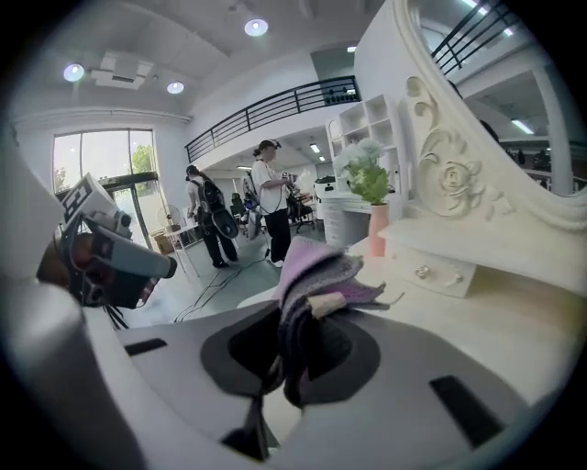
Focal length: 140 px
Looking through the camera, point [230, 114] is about 318 cm away.
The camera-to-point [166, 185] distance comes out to 350 cm.
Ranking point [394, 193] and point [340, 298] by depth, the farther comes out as point [394, 193].
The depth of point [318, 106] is 274 cm.
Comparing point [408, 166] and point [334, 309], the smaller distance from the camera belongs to point [334, 309].
